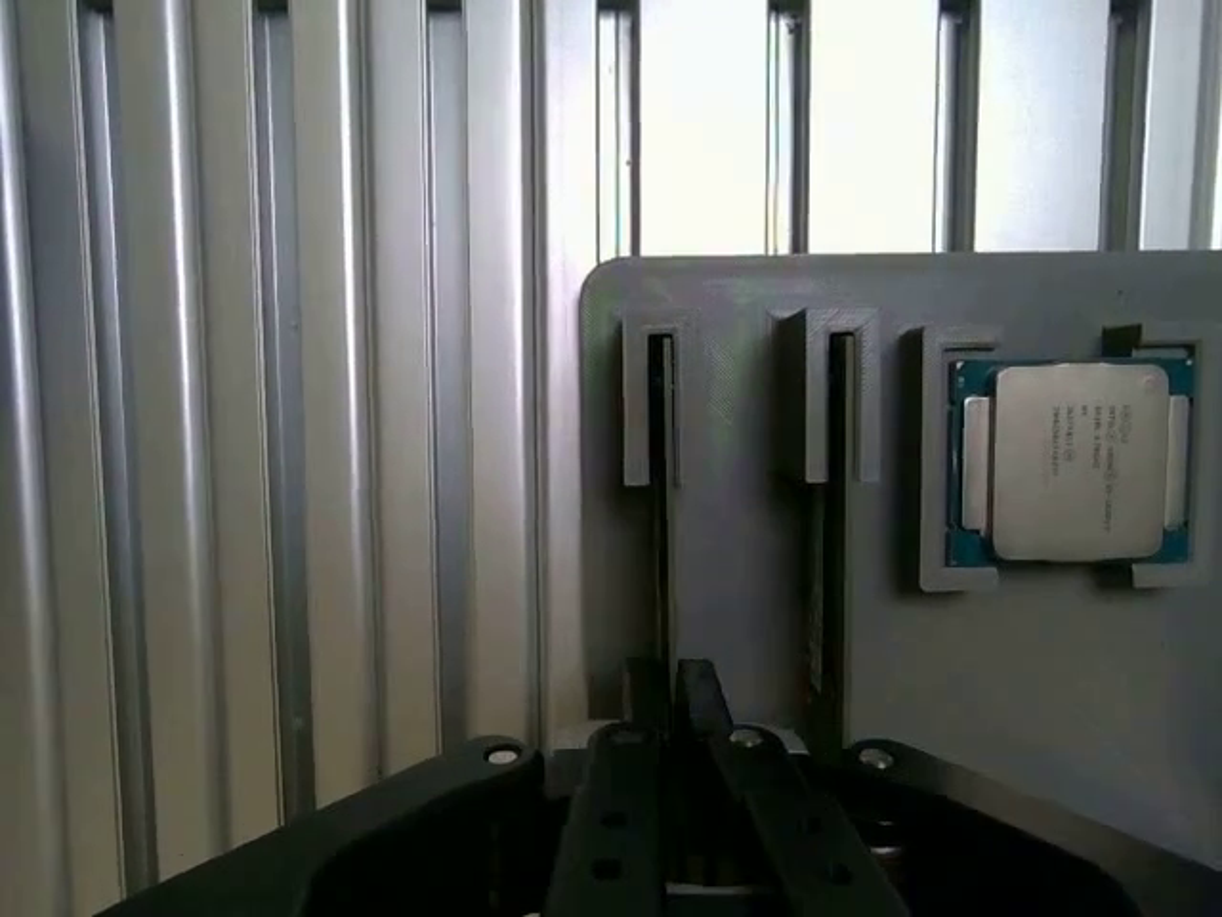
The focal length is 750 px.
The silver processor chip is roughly 0.037 m across.
